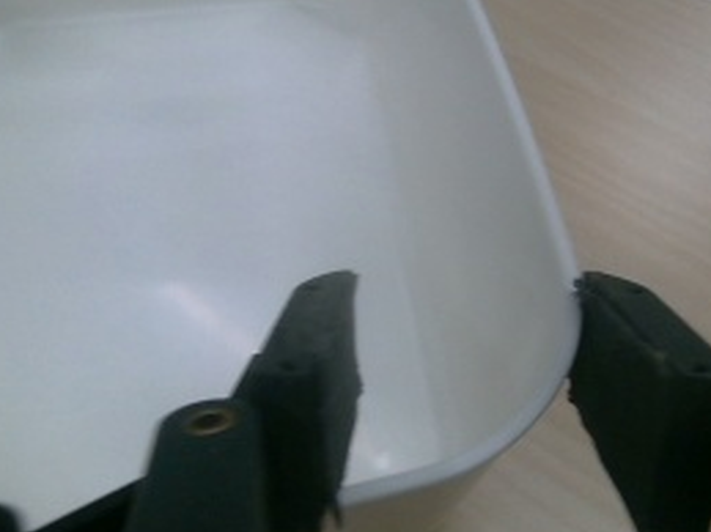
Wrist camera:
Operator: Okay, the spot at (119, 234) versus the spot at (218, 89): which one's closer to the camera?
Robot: The spot at (119, 234), by the look of it.
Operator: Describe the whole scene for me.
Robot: A dark two-fingered gripper is at the bottom of the view, close to the rounded corner of a shiny white container. The part of the container in view looks empty, and it rests on a light surface with a wood-like grain. The picture is somewhat blurry.
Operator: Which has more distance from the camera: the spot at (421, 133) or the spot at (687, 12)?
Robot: I'd go with the spot at (687, 12).
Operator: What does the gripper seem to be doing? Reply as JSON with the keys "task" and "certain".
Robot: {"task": "reaching around the rim of a white container, perhaps to grip it", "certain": false}
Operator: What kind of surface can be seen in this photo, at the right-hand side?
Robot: It is a light brown surface with a wood-like grain.
